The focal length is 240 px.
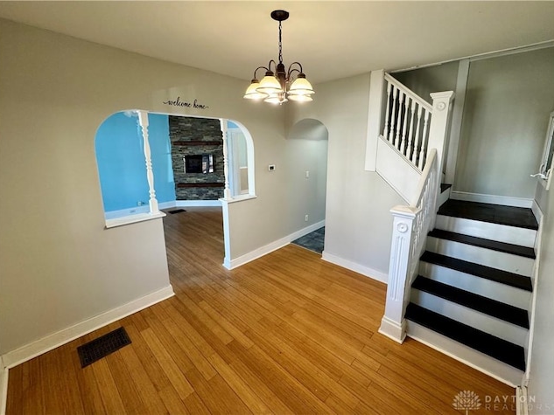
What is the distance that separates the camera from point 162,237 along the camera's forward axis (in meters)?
2.80

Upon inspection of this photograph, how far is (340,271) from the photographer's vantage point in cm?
357

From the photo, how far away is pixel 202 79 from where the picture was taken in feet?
9.46

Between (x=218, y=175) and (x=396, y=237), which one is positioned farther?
(x=218, y=175)

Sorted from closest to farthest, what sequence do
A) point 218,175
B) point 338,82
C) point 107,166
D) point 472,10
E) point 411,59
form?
point 472,10 < point 411,59 < point 338,82 < point 107,166 < point 218,175

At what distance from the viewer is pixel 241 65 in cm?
270

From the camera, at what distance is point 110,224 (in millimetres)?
2393

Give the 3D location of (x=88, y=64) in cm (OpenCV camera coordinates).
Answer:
(-163, -125, 208)

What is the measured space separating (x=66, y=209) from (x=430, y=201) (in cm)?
354

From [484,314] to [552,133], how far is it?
2.08m

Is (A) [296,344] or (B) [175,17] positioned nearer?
(B) [175,17]

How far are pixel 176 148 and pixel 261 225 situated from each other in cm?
458

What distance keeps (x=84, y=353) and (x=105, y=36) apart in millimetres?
2729

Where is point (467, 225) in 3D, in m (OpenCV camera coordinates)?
(2.05, 0.20, 2.61)

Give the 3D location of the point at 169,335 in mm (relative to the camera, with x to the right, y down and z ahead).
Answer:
(-1052, 1247, 2352)

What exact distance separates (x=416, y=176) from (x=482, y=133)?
122 cm

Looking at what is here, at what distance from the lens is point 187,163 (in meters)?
7.20

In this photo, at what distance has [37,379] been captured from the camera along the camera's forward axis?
1.89 meters

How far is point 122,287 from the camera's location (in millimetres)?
2551

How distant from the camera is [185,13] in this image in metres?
1.64

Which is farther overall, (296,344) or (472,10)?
(296,344)

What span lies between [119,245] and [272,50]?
8.05ft

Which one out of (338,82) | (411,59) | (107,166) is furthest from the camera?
(107,166)
